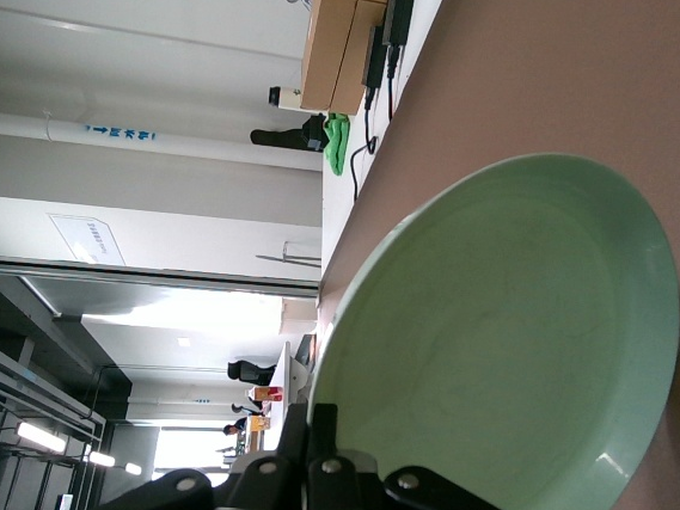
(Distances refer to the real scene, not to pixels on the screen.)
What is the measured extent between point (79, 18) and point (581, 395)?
3.221 m

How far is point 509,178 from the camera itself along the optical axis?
0.519 feet

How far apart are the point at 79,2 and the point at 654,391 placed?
3.184m

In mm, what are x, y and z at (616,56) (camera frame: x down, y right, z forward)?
(-114, 158, 264)

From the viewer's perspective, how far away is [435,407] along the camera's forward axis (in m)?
0.184

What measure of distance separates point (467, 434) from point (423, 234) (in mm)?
91

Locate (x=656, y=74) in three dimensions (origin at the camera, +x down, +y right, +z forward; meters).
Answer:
(-0.092, 0.162, 0.235)

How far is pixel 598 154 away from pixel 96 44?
318.1 cm

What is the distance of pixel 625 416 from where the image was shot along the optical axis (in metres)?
0.195

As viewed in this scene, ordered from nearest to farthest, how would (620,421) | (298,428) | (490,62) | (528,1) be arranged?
1. (298,428)
2. (620,421)
3. (528,1)
4. (490,62)

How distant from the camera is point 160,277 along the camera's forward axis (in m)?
1.458

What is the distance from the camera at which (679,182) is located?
0.712 ft

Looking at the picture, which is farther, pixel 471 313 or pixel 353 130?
pixel 353 130

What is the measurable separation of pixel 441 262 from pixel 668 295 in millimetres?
99

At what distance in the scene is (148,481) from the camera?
108mm

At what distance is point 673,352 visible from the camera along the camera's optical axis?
187 mm

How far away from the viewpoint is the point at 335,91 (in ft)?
3.422

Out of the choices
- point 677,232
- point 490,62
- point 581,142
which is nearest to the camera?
point 677,232

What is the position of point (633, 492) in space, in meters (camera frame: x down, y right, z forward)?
(0.117, 0.145, 0.226)

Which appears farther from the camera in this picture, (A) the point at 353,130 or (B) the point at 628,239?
(A) the point at 353,130

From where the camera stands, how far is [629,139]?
0.816ft

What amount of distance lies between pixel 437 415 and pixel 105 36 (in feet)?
10.468
